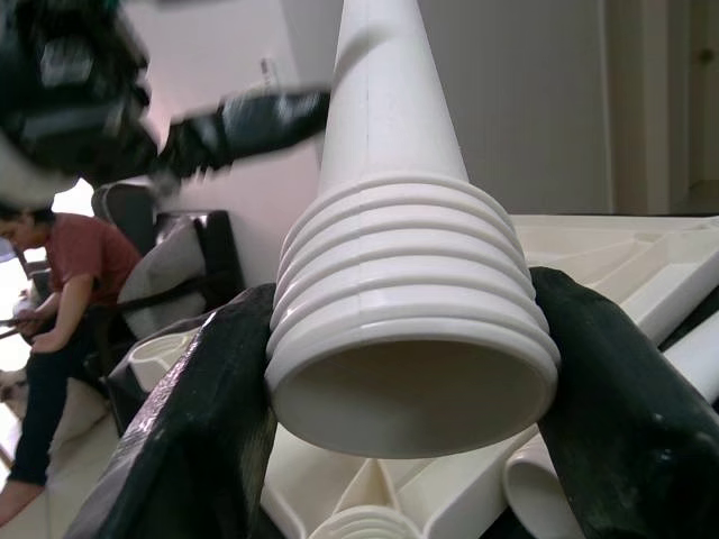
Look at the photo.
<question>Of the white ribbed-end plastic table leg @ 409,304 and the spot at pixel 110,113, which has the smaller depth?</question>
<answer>white ribbed-end plastic table leg @ 409,304</answer>
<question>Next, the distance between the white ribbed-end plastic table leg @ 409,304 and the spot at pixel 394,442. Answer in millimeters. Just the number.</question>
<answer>36</answer>
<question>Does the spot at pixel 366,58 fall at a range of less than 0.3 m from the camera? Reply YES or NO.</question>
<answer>YES</answer>
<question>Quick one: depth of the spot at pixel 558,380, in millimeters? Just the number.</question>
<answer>69</answer>
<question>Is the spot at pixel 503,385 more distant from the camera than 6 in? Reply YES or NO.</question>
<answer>NO</answer>
